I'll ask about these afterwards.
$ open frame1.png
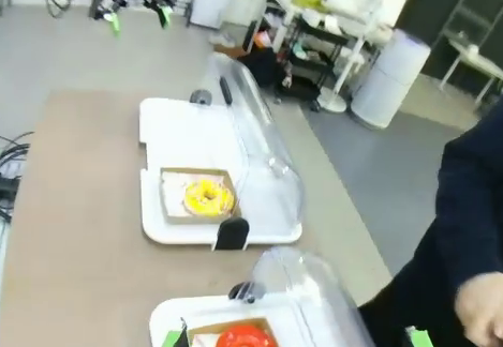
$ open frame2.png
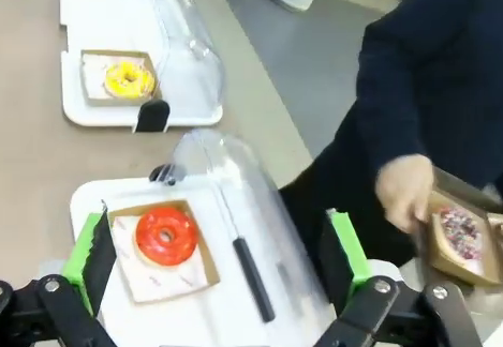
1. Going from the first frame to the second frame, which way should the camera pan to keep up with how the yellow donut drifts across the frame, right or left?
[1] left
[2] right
[1] left
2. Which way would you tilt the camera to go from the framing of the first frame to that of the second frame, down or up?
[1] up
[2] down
[2] down
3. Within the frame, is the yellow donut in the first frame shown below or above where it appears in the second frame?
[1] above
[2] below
[2] below
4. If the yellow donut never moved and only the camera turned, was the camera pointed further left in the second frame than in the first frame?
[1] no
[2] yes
[1] no
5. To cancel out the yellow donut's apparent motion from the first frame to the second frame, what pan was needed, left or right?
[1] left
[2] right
[1] left
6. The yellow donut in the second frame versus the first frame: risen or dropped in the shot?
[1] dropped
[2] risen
[2] risen
